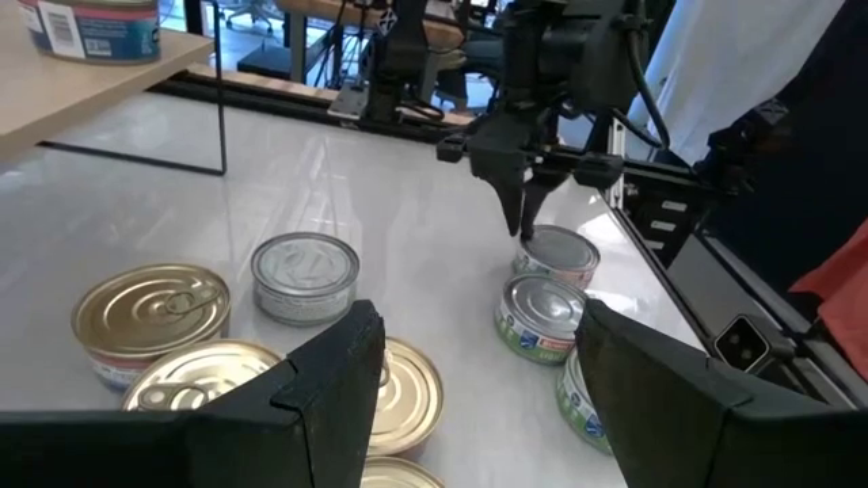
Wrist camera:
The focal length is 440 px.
[request] Is the gap between the fingertips and the silver tin at (537, 313) smaller than 20 centimeters?
[reply] no
[request] If you want to line up with the gold lid at (155, 309), is it a left or a right move?
[reply] left
[request] How far apart are the jaw tips and the silver-lidded tin at (305, 262)?
[reply] roughly 28.1 centimeters
[request] how much further does the gripper need to advance to be level with the gold lid at (155, 309)
[reply] roughly 15.1 centimeters
